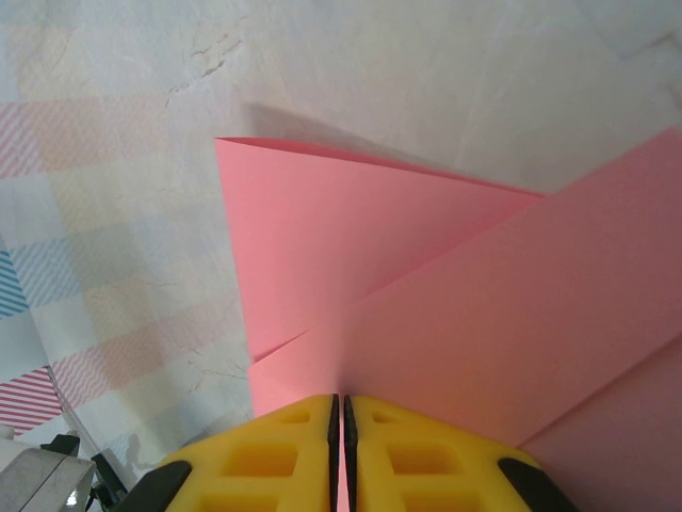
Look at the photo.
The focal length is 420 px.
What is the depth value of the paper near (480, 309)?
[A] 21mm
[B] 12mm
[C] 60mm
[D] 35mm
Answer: C
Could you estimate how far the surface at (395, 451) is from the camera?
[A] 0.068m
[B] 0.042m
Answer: A
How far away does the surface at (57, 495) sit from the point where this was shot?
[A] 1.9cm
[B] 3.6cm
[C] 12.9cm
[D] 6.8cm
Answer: C
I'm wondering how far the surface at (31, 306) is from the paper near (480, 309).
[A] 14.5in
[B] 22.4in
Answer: B
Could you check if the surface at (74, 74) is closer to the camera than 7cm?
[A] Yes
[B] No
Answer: B
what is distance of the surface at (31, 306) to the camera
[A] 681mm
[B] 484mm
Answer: B
